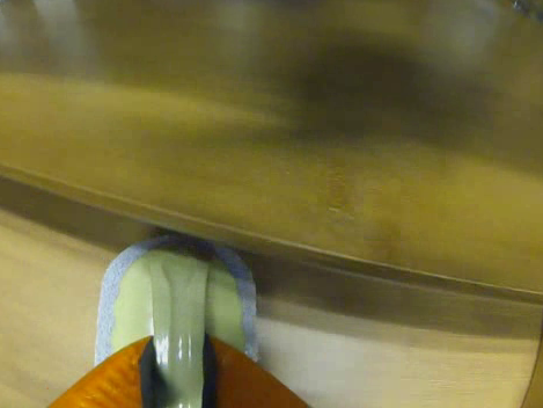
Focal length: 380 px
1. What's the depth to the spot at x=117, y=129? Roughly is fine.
12cm
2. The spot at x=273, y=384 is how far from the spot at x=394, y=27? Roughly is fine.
19cm
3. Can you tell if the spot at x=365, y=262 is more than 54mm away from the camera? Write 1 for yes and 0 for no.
1
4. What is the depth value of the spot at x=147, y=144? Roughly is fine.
12cm
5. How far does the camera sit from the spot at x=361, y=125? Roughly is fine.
13cm
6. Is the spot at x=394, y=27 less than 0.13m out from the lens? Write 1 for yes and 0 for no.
0
